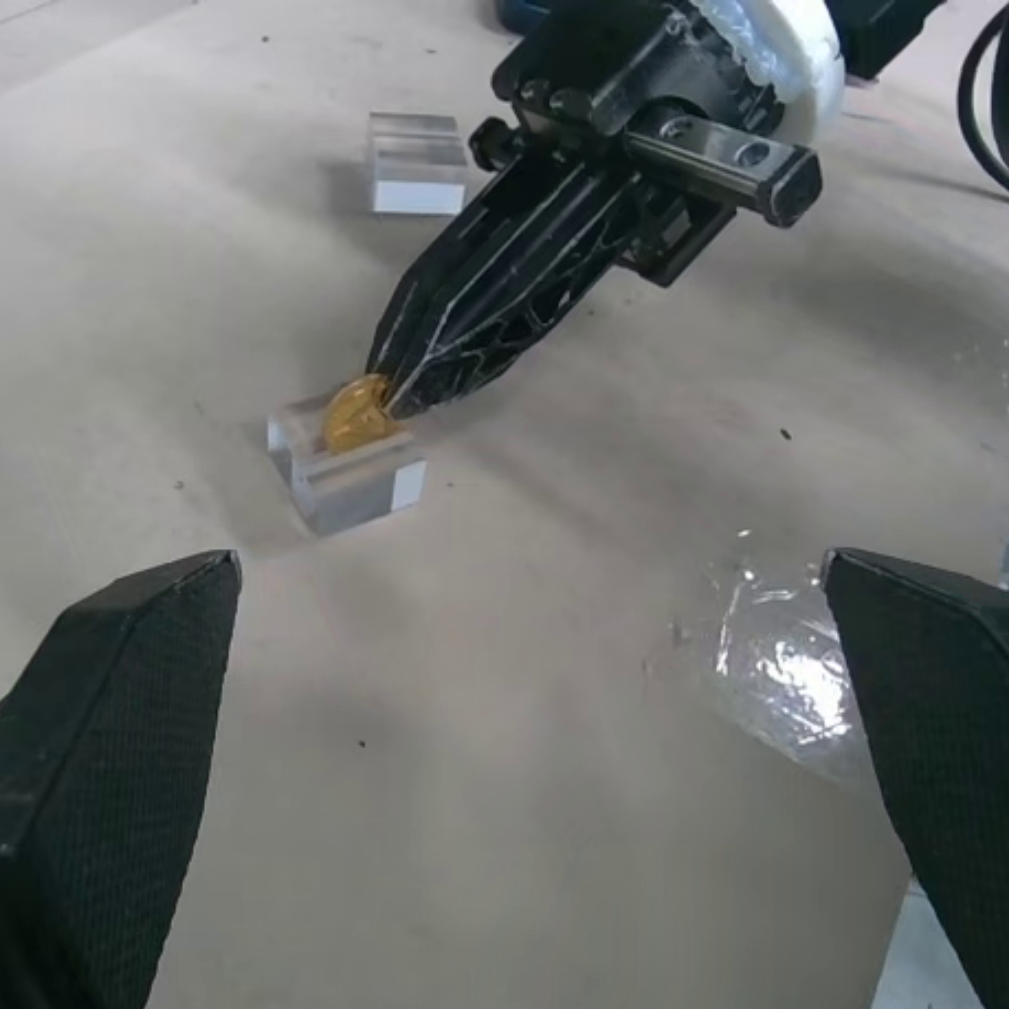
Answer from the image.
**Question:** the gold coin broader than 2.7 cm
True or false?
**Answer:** false

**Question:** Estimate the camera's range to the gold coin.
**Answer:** The depth is 20.9 cm.

